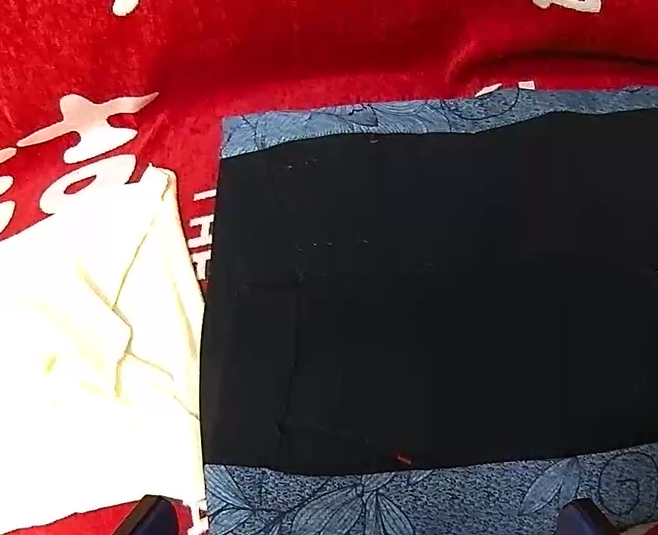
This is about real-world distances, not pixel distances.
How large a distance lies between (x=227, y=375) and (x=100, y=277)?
0.551 feet

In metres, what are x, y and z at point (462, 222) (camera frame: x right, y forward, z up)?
(0.094, 0.316, 0.035)

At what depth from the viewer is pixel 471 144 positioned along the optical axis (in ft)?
1.158

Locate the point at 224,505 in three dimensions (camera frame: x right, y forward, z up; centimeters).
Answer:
(-6.6, 24.0, -13.9)

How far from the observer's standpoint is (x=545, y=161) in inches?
13.03

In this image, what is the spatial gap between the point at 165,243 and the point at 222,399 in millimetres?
152

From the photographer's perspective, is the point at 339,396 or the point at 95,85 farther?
the point at 95,85

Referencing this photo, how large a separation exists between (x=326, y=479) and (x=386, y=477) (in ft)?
0.118

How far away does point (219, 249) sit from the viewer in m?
0.337

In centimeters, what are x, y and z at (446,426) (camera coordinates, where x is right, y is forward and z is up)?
(7.0, 25.3, -9.3)

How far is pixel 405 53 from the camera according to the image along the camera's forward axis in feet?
1.320

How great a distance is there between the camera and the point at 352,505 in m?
0.240

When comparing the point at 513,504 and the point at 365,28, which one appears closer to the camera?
the point at 513,504

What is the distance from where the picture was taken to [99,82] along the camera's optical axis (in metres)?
0.384

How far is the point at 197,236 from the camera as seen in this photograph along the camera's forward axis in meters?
0.358

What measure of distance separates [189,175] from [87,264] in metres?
0.121

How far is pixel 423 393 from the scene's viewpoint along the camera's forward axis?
263 mm

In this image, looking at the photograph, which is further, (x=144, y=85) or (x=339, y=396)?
(x=144, y=85)

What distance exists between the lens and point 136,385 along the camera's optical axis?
0.312 metres

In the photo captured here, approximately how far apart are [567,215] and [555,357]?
11.2cm

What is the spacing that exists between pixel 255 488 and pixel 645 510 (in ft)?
0.837
